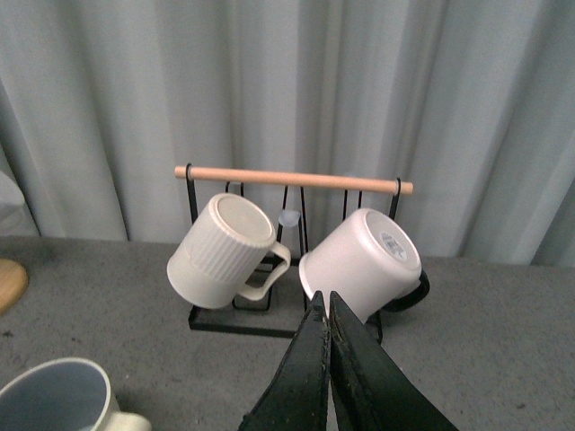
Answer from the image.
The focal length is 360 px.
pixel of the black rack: (269, 320)
